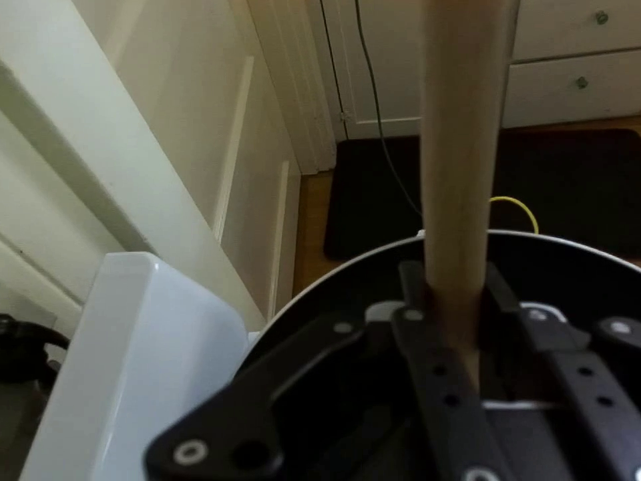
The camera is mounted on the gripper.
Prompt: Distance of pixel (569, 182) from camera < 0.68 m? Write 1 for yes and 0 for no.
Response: 0

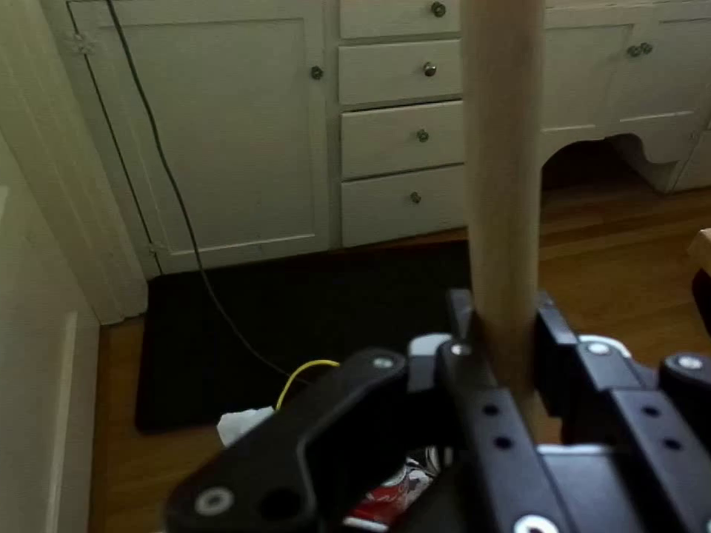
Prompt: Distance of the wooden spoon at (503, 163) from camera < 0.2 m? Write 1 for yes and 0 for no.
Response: 1

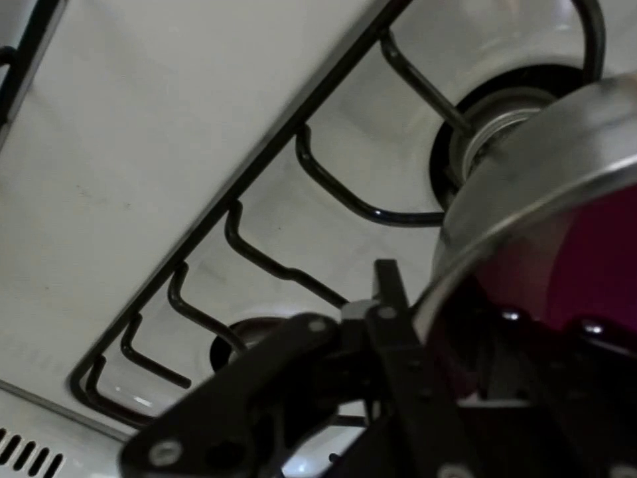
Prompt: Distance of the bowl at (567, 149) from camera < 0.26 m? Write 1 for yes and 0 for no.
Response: 1

